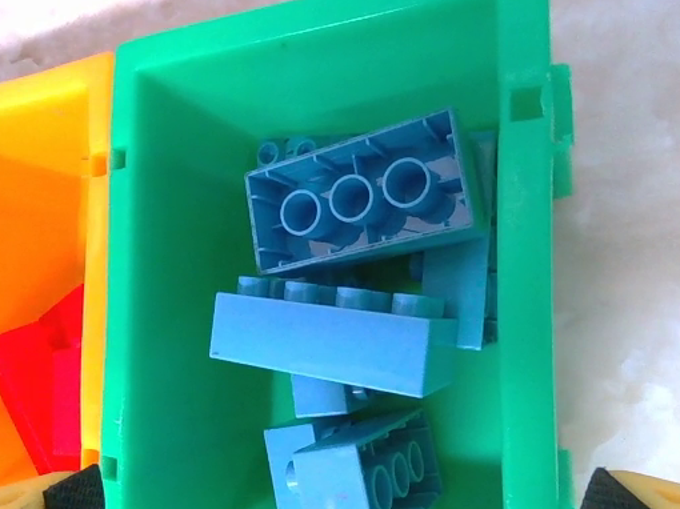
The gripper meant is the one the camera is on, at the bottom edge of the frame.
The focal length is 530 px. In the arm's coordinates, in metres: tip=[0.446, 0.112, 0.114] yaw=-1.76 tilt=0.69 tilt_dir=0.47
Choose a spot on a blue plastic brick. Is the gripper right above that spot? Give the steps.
Blue plastic brick: pixel (392, 191)
Where the gripper would land: (468, 420)
Error right in the picture ~ -0.006 m
Error up in the picture ~ 0.068 m
Picture right, in the arm's axes = (cos(yaw), sin(yaw)) = (cos(-1.76), sin(-1.76)) = (-0.188, -0.982)
Picture up, in the arm's axes = (-sin(yaw), cos(yaw)) = (0.982, -0.188)
Move = error right * picture right + error up * picture up = -0.006 * (-0.188, -0.982) + 0.068 * (0.982, -0.188) = (0.068, -0.007) m
Target = tip + move = (0.446, 0.112) + (0.068, -0.007) = (0.514, 0.105) m
Distance to move = sqrt(0.068**2 + (-0.007)**2) = 0.068 m
Lined up (within 0.02 m)? 0.068 >= 0.02, so no
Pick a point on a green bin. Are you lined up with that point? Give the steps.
Green bin: pixel (371, 55)
Where the gripper would land: (468, 420)
Error right in the picture ~ -0.009 m
Error up in the picture ~ 0.103 m
Picture right, in the arm's axes = (cos(yaw), sin(yaw)) = (cos(-1.76), sin(-1.76)) = (-0.188, -0.982)
Picture up, in the arm's axes = (-sin(yaw), cos(yaw)) = (0.982, -0.188)
Move = error right * picture right + error up * picture up = -0.009 * (-0.188, -0.982) + 0.103 * (0.982, -0.188) = (0.103, -0.011) m
Target = tip + move = (0.446, 0.112) + (0.103, -0.011) = (0.549, 0.101) m
Distance to move = sqrt(0.103**2 + (-0.011)**2) = 0.104 m
Lined up (within 0.02 m)? 0.104 >= 0.02, so no
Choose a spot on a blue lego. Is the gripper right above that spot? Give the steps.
Blue lego: pixel (383, 341)
Where the gripper would land: (468, 420)
Error right in the picture ~ -0.005 m
Error up in the picture ~ 0.028 m
Picture right, in the arm's axes = (cos(yaw), sin(yaw)) = (cos(-1.76), sin(-1.76)) = (-0.188, -0.982)
Picture up, in the arm's axes = (-sin(yaw), cos(yaw)) = (0.982, -0.188)
Move = error right * picture right + error up * picture up = -0.005 * (-0.188, -0.982) + 0.028 * (0.982, -0.188) = (0.028, 0.000) m
Target = tip + move = (0.446, 0.112) + (0.028, 0.000) = (0.474, 0.112) m
Distance to move = sqrt(0.028**2 + 0.000**2) = 0.028 m
Lined up (within 0.02 m)? 0.028 >= 0.02, so no
